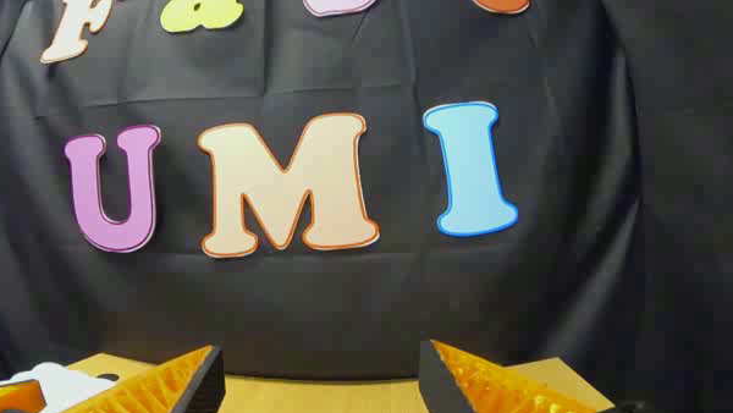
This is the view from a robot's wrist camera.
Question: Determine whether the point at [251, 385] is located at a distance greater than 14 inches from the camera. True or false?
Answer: True

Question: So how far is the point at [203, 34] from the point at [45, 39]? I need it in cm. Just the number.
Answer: 66.2

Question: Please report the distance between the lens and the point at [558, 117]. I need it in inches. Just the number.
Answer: 33.6

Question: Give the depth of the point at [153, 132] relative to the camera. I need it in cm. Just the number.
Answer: 80.0

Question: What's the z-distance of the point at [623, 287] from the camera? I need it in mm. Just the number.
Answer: 838

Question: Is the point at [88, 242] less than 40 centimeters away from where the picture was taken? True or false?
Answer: False

